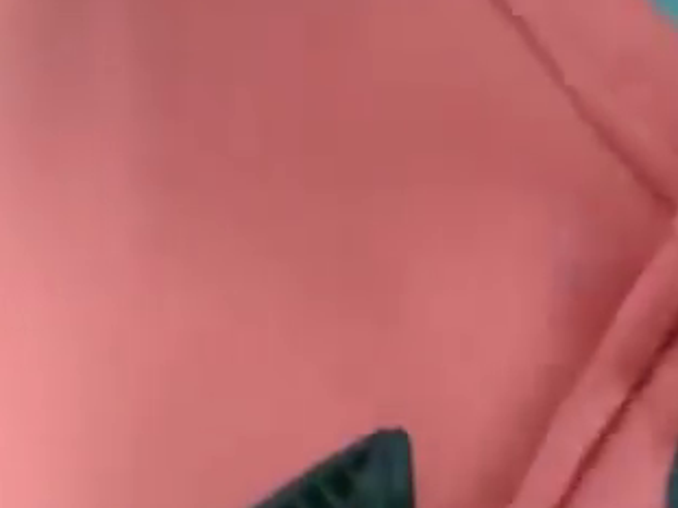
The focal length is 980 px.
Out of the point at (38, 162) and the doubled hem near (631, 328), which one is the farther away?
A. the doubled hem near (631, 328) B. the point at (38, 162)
B. the point at (38, 162)
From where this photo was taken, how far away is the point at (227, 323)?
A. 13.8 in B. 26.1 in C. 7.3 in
C. 7.3 in
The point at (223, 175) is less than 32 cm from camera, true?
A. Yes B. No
A. Yes
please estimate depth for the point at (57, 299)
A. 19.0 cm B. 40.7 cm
A. 19.0 cm
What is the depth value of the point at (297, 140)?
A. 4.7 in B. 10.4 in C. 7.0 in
C. 7.0 in
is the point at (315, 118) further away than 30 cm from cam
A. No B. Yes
A. No
